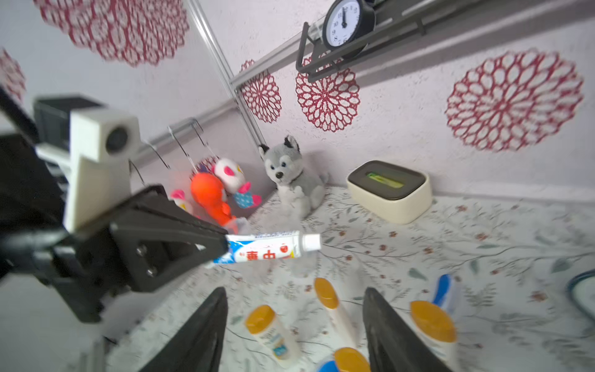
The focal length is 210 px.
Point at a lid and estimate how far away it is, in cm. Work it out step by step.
Pixel: (434, 323)
Edge pixels: (424, 333), (442, 310)
Size in the image = sqrt((442 - 424)^2 + (333 - 310)^2) = 29 px
Physical size: about 2.9 cm
Depth = focal length * physical size / size in the image = 210 * 2.9 / 29 = 21.0 cm
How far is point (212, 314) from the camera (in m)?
0.075
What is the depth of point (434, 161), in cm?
50.2
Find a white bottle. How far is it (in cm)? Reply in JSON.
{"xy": [265, 327], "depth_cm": 29.3}
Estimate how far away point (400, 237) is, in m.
0.444
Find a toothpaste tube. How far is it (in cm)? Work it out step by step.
Pixel: (288, 244)
Edge pixels: (229, 249), (320, 240)
Size in the image = sqrt((320 - 229)^2 + (249 - 240)^2) = 91 px
Physical size: about 6.5 cm
Depth = focal length * physical size / size in the image = 210 * 6.5 / 91 = 15.0 cm
